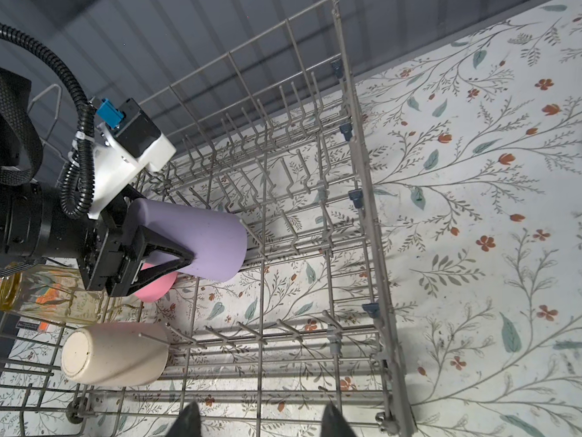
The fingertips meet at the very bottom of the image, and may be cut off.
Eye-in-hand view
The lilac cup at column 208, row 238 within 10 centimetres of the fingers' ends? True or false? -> false
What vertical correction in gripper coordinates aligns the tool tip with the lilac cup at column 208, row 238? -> down: 5.0 centimetres
